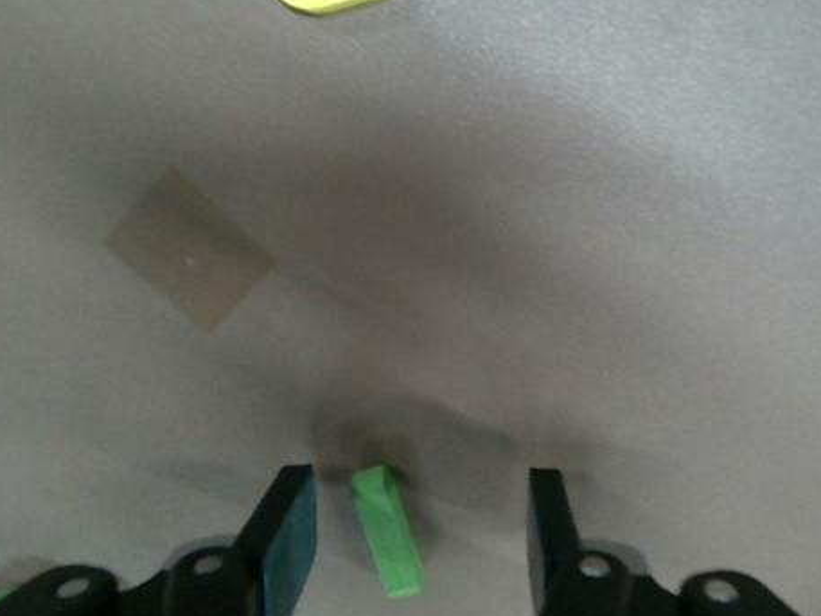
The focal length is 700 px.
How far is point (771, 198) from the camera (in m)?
0.15
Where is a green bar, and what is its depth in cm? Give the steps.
Pixel: (385, 521)
Edges: (367, 468), (408, 595)
Size in pixels = √((408 - 367)² + (595 - 468)²) = 133 px
Actual size ≈ 3.2 cm
Depth = focal length · actual size / size in pixels = 700 · 3.2 / 133 = 16.8 cm
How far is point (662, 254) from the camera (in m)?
0.15
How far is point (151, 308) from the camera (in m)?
0.15
